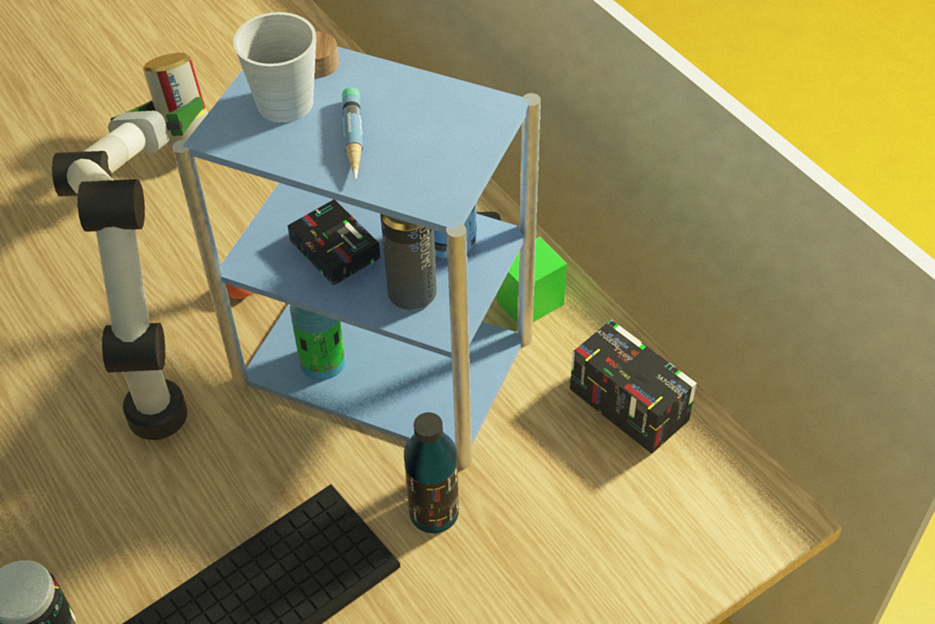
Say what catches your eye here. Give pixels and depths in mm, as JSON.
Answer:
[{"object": "cup", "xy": [281, 81], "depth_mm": 1285}, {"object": "bottle", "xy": [318, 343], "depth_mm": 1561}]

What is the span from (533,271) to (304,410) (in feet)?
1.052

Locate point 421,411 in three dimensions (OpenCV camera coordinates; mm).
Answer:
(-55, 118, 1585)

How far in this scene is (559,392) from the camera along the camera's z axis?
1.612m

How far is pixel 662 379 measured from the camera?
5.007 feet

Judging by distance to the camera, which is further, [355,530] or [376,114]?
[355,530]

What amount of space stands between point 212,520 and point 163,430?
0.428 feet

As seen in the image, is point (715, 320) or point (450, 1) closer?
point (715, 320)

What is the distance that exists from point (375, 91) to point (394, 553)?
0.504 metres

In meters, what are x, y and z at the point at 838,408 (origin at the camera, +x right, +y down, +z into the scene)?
(0.469, 0.122, 1.695)

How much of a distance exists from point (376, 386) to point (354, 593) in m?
0.275

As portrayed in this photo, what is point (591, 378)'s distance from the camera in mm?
1559

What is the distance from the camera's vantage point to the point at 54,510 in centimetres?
152.0

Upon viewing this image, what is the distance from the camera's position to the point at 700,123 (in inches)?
65.25

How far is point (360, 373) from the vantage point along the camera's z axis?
1622 millimetres

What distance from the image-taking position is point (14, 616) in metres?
1.335

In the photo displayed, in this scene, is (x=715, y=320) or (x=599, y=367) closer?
(x=599, y=367)

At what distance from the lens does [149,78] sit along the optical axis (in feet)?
5.844
